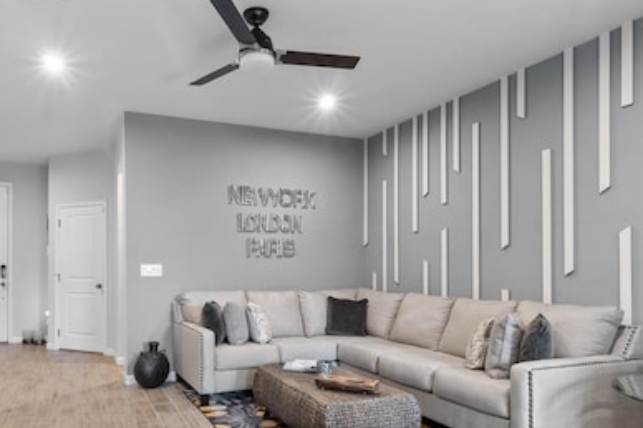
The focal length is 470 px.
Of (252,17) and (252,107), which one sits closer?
(252,17)

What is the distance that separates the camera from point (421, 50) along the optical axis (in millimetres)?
3810

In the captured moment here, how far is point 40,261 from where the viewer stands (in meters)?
6.70

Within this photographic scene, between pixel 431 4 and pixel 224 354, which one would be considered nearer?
pixel 431 4

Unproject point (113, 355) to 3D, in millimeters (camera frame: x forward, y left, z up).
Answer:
(5661, 2712, -1843)

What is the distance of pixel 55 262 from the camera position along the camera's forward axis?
6220 millimetres

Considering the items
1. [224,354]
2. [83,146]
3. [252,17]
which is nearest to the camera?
[252,17]

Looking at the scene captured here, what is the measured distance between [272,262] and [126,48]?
2.80 meters

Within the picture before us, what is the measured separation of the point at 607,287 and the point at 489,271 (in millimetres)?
986

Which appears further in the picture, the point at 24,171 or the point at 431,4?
the point at 24,171

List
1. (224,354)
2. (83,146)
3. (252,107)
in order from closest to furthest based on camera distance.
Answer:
1. (224,354)
2. (252,107)
3. (83,146)

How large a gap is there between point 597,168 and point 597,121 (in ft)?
1.05

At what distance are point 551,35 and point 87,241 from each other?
18.3ft

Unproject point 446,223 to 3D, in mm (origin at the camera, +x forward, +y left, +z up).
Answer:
(4880, -1178, -115)

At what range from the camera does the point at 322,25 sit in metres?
3.31

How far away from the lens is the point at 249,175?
17.6 feet

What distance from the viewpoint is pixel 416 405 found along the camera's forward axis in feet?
9.67

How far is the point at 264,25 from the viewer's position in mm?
3244

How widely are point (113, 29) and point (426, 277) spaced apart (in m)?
3.65

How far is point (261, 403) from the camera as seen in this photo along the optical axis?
3480mm

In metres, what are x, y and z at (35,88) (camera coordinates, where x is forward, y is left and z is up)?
(3.97, 2.53, 1.11)

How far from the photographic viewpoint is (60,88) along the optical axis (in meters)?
4.01

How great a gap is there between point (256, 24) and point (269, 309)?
2.79 meters
